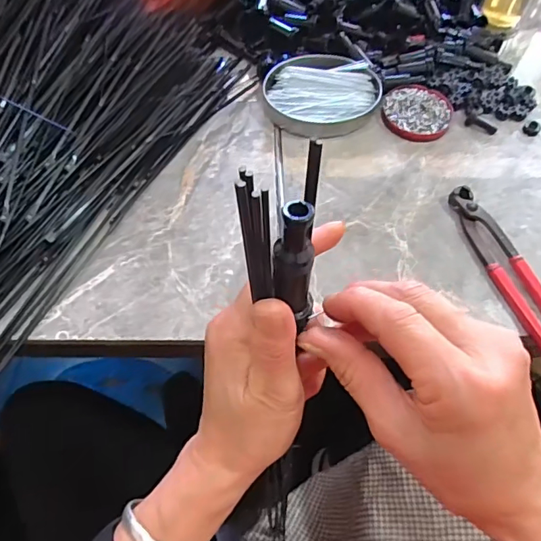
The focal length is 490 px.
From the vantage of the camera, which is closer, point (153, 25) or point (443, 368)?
point (443, 368)

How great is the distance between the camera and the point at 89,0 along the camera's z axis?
21.01 inches

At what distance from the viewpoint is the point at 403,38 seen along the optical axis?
62.3cm

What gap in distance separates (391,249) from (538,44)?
0.708 meters

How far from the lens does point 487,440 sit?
0.191 metres

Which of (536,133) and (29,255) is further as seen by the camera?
(536,133)

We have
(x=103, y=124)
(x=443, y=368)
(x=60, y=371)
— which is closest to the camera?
(x=443, y=368)

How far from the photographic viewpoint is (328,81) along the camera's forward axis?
0.580 meters

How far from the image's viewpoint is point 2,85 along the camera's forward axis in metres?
0.466

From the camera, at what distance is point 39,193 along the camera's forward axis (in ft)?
1.507

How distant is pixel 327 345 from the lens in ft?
0.752

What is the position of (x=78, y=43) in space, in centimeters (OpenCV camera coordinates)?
(-19.9, -23.5, 51.0)

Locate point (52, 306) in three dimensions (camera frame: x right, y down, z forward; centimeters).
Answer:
(-19.6, 3.2, 44.2)

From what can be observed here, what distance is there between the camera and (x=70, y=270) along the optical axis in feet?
1.506

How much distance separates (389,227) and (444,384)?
32.9cm

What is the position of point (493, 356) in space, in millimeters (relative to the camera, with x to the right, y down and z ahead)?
(89, 34, 196)

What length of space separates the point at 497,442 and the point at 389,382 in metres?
0.049

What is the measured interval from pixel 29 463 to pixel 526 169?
2.149 ft

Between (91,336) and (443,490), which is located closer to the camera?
(443,490)

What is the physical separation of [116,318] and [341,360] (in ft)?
0.888

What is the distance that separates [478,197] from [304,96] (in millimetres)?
226

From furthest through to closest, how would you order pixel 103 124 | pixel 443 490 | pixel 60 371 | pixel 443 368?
pixel 60 371 > pixel 103 124 > pixel 443 490 > pixel 443 368

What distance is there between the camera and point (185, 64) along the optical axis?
565mm
